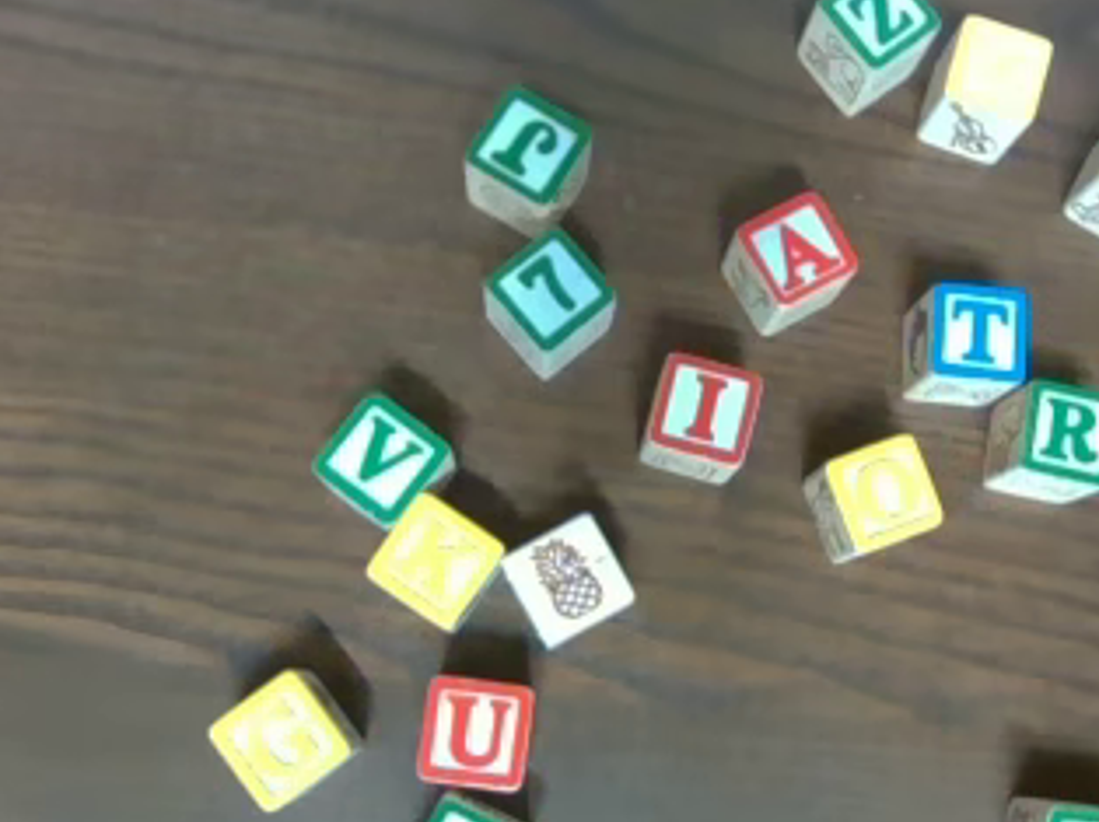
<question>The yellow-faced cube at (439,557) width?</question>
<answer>roughly 0.030 m</answer>
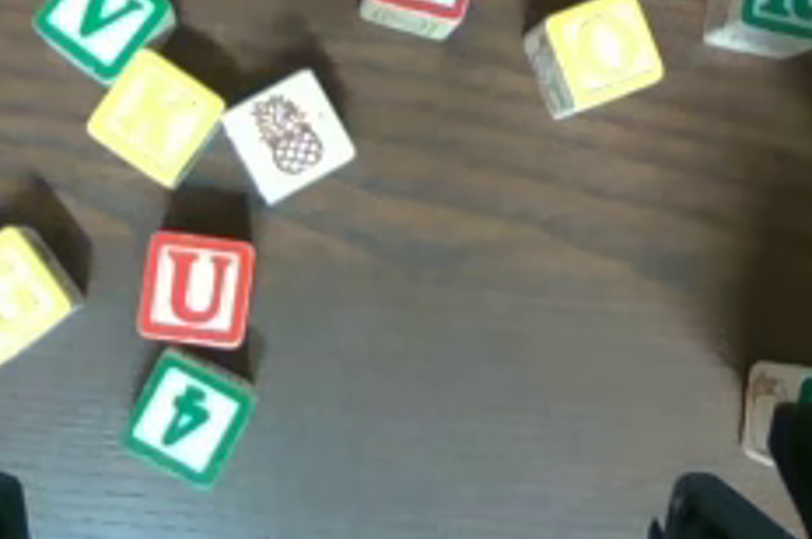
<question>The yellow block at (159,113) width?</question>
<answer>roughly 0.032 m</answer>
